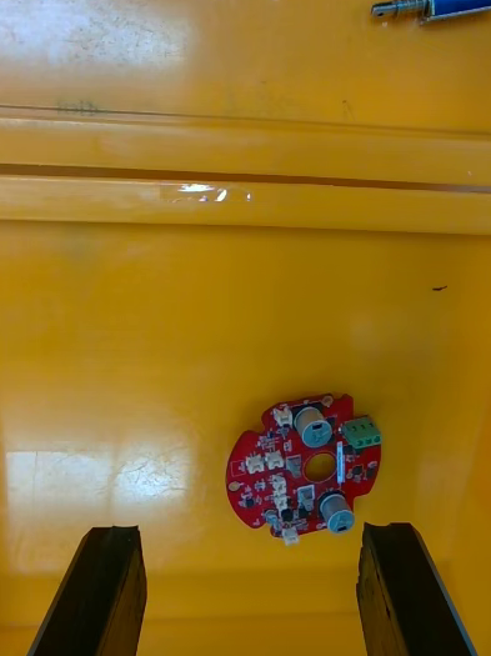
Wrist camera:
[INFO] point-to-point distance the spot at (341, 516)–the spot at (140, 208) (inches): 8
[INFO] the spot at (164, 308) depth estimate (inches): 10
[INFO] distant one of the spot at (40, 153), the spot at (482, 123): spot at (482, 123)
